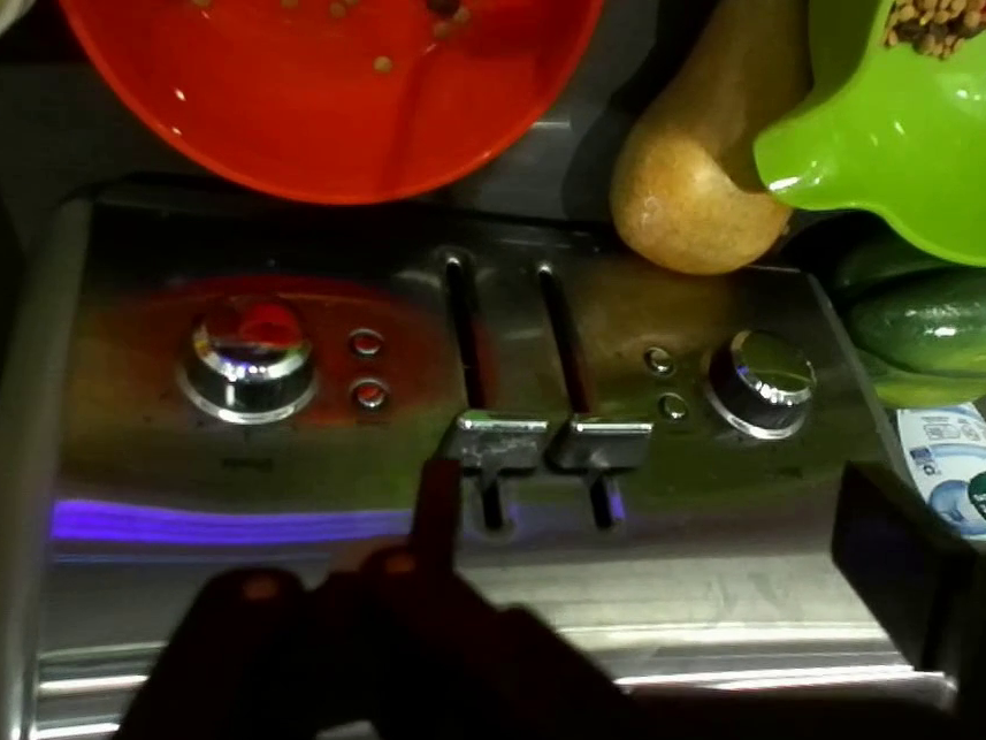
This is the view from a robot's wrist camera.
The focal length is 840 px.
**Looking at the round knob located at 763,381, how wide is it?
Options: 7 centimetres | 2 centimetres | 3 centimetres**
3 centimetres

